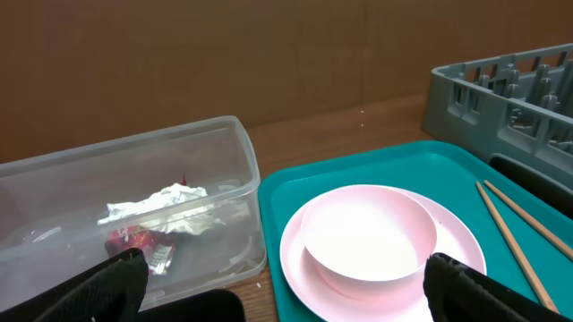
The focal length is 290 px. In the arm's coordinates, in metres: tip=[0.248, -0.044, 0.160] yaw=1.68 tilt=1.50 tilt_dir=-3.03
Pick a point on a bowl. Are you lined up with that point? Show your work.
Bowl: at (367, 237)
Spot straight below the gripper: below the picture
Offset right in the picture: about 0.070 m
Offset up in the picture: about 0.159 m
Picture right, in the arm's axes = (cos(yaw), sin(yaw)) = (cos(1.68), sin(1.68)) = (-0.109, 0.994)
Picture up, in the arm's axes = (-sin(yaw), cos(yaw)) = (-0.994, -0.109)
Move = offset right * picture right + offset up * picture up = 0.070 * (-0.109, 0.994) + 0.159 * (-0.994, -0.109) = (-0.166, 0.052) m
Goal = tip + move = (0.248, -0.044) + (-0.166, 0.052) = (0.082, 0.008) m
Distance to move = sqrt((-0.166)^2 + 0.052^2) = 0.174 m
Lined up (within 0.02 m)? 0.174 >= 0.02, so no
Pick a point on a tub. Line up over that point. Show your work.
Tub: at (134, 161)
Spot straight below the gripper: below the picture
Offset right in the picture: about -0.208 m
Offset up in the picture: about 0.259 m
Picture right, in the arm's axes = (cos(yaw), sin(yaw)) = (cos(1.68), sin(1.68)) = (-0.109, 0.994)
Picture up, in the arm's axes = (-sin(yaw), cos(yaw)) = (-0.994, -0.109)
Move = offset right * picture right + offset up * picture up = -0.208 * (-0.109, 0.994) + 0.259 * (-0.994, -0.109) = (-0.235, -0.235) m
Goal = tip + move = (0.248, -0.044) + (-0.235, -0.235) = (0.013, -0.279) m
Distance to move = sqrt((-0.235)^2 + (-0.235)^2) = 0.332 m
Lined up before moving (within 0.02 m)? 0.332 >= 0.02, so no
